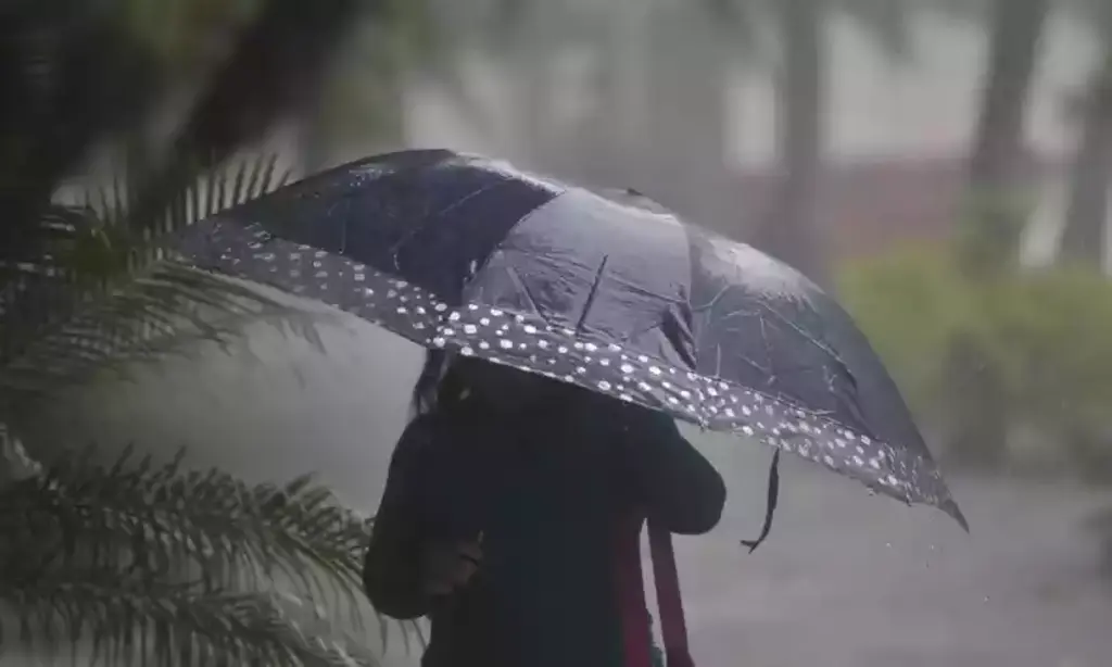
**Question:** How long would the umbrella at (588, 300) be if I held it up to a ruler, in metres?
**Answer:** 0.95

